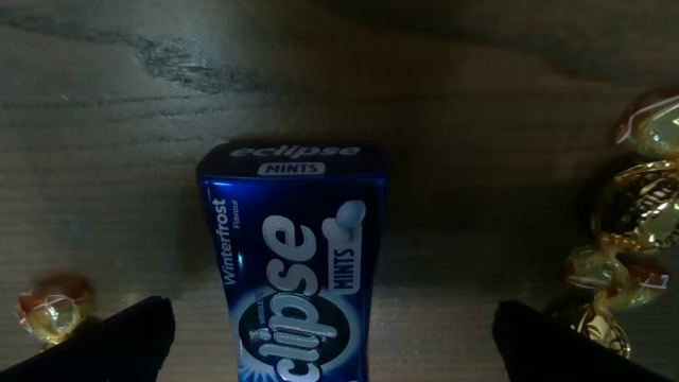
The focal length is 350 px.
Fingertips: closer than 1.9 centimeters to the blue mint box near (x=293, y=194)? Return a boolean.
False
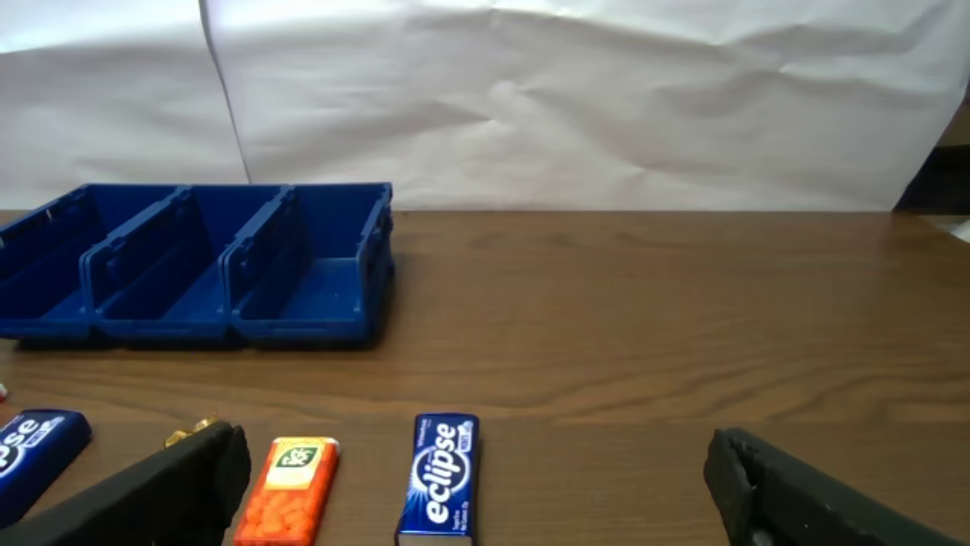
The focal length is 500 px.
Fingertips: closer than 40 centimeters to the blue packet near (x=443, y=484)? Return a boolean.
True
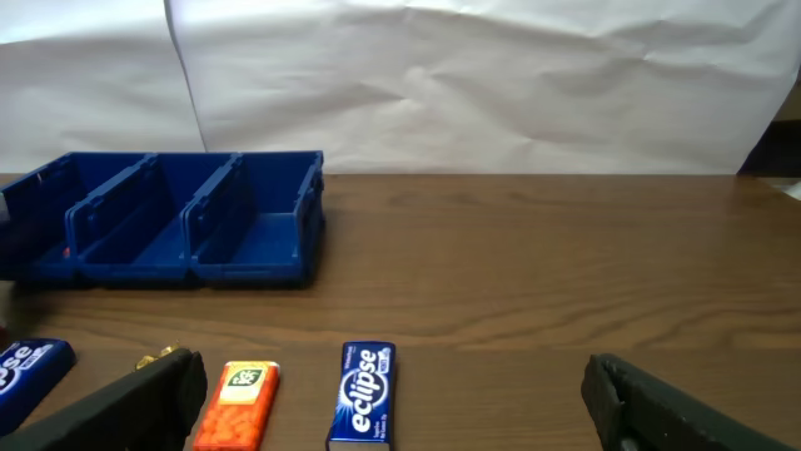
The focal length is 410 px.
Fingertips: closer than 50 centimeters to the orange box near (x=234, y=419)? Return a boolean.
True
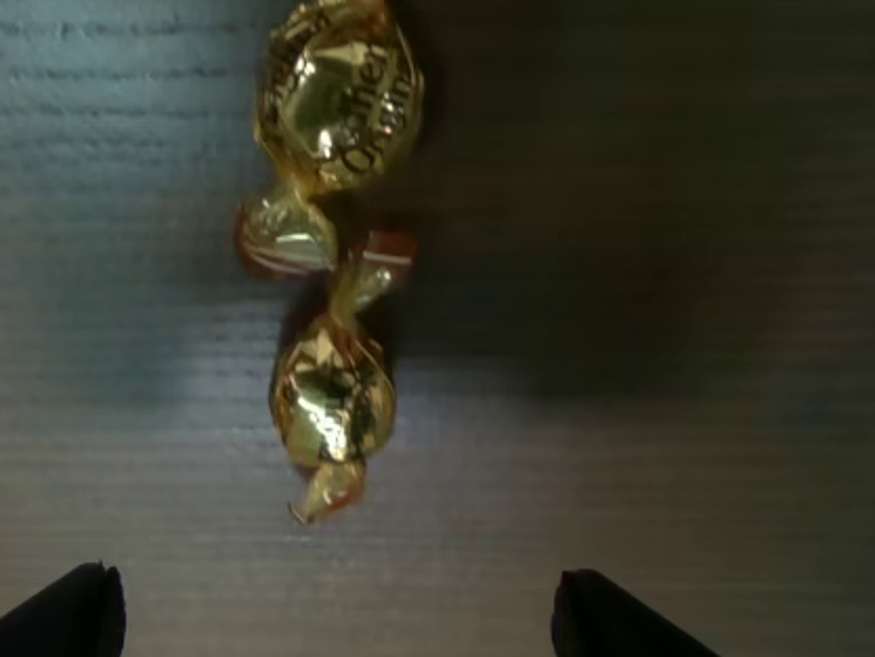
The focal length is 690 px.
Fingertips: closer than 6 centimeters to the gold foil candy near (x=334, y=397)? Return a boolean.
True
